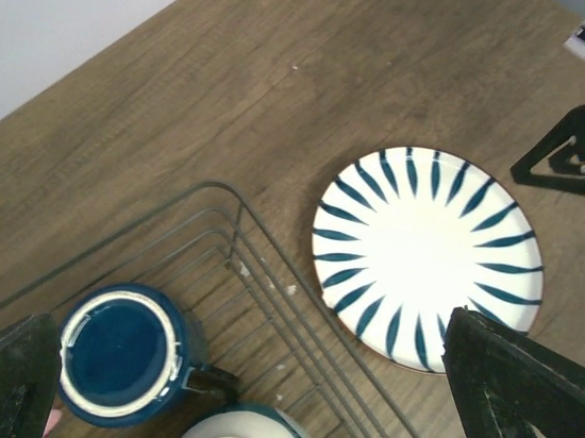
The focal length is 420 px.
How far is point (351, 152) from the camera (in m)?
0.42
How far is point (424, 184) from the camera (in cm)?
39.6
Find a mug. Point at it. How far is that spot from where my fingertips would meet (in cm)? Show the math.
Where the fingertips would meet: pixel (251, 338), depth ≈ 9.5 cm
Mug: pixel (132, 350), depth ≈ 24.8 cm
Forward = object depth - fingertip depth = 24.8 - 9.5 = 15.3 cm
Right of the fingertips ≈ -7.0 cm
Down from the fingertips ≈ 6.3 cm
Straight-line distance = √(forward² + right² + down²) = √(15.3² + (-7.0)² + 6.3²) = 18.0 cm
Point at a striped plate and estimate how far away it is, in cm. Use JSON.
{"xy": [420, 236], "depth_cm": 37.9}
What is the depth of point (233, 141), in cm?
42.2
